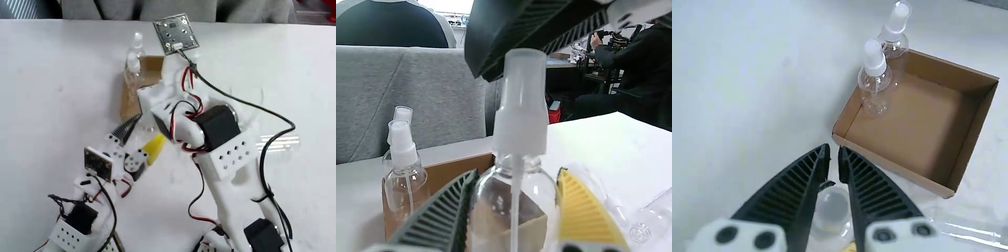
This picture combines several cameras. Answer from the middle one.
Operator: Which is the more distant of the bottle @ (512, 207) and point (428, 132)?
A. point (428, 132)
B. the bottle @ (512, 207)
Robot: A.
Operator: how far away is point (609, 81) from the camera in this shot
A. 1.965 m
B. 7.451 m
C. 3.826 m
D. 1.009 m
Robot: A.
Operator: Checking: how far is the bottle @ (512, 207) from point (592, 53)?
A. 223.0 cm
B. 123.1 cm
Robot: A.
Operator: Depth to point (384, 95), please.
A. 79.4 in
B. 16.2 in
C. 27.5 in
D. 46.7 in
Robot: B.
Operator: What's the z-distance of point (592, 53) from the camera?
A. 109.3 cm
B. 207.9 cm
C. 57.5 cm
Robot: B.
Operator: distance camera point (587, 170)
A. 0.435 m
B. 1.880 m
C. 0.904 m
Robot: A.
